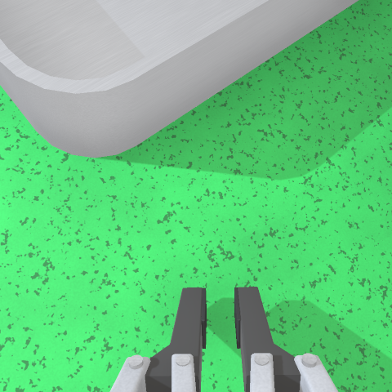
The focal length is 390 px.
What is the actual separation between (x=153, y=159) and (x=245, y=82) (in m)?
0.069

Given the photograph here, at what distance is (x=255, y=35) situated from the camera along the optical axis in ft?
0.603

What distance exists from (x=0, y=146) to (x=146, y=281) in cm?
9.4

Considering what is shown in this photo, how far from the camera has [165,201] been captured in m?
0.189

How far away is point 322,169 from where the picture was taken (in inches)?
8.08

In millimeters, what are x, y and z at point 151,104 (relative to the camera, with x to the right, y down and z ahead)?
(-19, -40, 169)

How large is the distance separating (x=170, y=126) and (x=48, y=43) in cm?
7.7

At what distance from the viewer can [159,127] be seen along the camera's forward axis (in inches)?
7.74

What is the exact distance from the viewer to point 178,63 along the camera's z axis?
0.156 metres

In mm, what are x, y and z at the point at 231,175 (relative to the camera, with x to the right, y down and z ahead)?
(18, -11, 198)

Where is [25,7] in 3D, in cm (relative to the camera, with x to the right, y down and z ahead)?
(-9.0, -10.0, 21.0)

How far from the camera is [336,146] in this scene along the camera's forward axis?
0.211 metres

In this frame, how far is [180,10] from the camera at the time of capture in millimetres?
222

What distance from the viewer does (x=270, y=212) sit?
194 mm

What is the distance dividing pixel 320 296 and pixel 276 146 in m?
0.079

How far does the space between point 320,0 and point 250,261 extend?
14.1cm

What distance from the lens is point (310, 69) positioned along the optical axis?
0.225 meters
